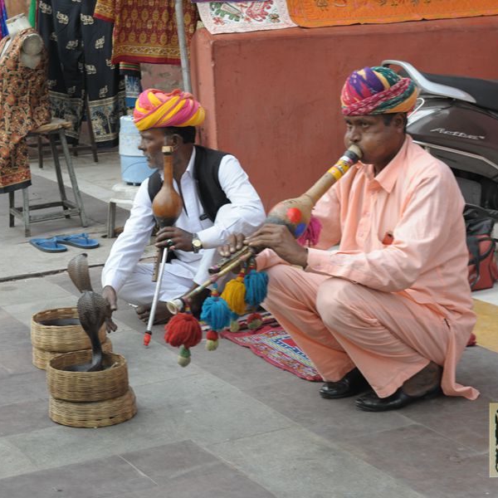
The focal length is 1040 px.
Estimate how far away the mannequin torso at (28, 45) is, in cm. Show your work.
Edge pixels: (23, 14), (23, 65)
Physical span ≈ 31.8 cm
Apparent span = 65 − 14 = 51 px
Distance = focal length × physical span / apparent span = 1040 × 31.8 / 51 = 648.5 cm
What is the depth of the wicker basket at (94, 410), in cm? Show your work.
Edge pixels: (48, 416), (136, 406)
Physical span ≈ 33.0 cm
Apparent span = √((136 − 48)² + (416 − 406)²) = 89 px
Distance = focal length × physical span / apparent span = 1040 × 33.0 / 89 = 385.6 cm
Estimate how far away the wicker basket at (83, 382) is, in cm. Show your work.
Edge pixels: (46, 381), (128, 372)
Physical span ≈ 30.4 cm
Apparent span = √((128 − 46)² + (381 − 372)²) = 82 px
Distance = focal length × physical span / apparent span = 1040 × 30.4 / 82 = 385.6 cm
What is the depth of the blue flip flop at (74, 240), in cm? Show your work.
Edge pixels: (56, 241), (98, 241)
Physical span ≈ 26.1 cm
Apparent span = 98 − 56 = 42 px
Distance = focal length × physical span / apparent span = 1040 × 26.1 / 42 = 646.3 cm
